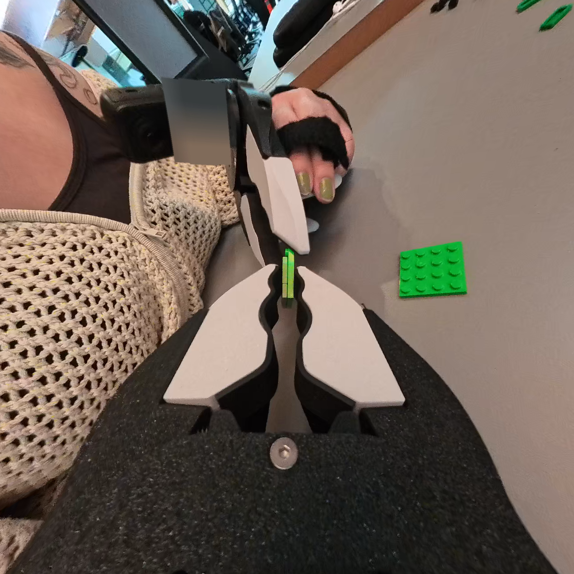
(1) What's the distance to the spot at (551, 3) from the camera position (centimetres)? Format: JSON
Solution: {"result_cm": 18.1}
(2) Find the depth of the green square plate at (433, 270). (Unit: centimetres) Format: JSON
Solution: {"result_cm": 13.8}
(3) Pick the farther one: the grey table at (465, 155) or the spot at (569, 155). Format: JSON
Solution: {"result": "grey table at (465, 155)"}
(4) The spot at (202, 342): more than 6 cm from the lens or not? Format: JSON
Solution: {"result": true}
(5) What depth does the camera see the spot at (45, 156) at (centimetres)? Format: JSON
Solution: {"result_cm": 20.9}
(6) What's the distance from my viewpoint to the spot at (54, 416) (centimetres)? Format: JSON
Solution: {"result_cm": 14.3}
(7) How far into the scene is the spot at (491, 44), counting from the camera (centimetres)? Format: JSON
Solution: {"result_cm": 19.9}
